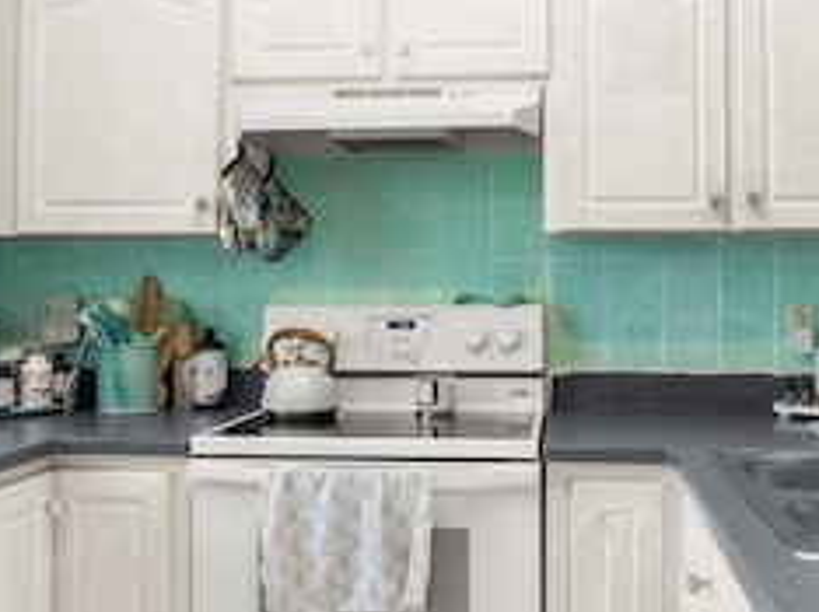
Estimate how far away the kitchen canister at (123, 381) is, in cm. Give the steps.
Opposite edges: (132, 338), (132, 416)
True span ≈ 19.9 cm
Apparent span = 416 - 338 = 78 px
Focal length ≈ 1040 px
Distance from the camera = focal length × true span / apparent span = 1040 × 19.9 / 78 = 265.3 cm
